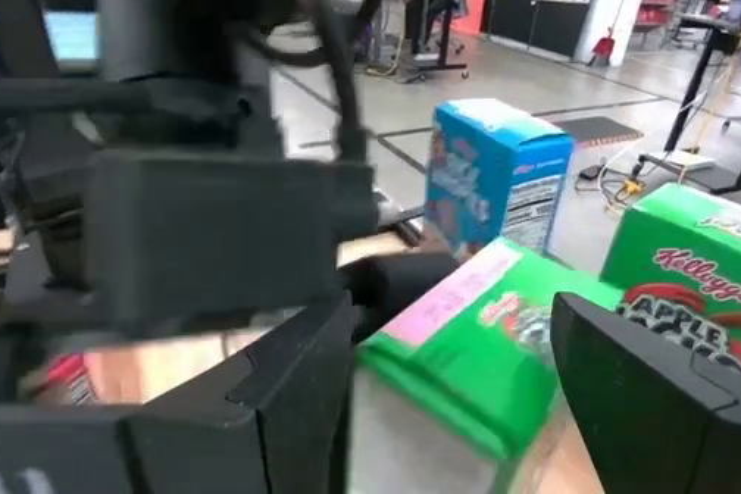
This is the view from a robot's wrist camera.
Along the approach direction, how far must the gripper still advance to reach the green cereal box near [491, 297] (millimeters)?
26 mm

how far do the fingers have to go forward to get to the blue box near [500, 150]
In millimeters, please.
224 mm

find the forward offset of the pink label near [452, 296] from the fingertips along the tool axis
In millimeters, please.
27 mm

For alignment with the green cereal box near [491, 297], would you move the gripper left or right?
Right

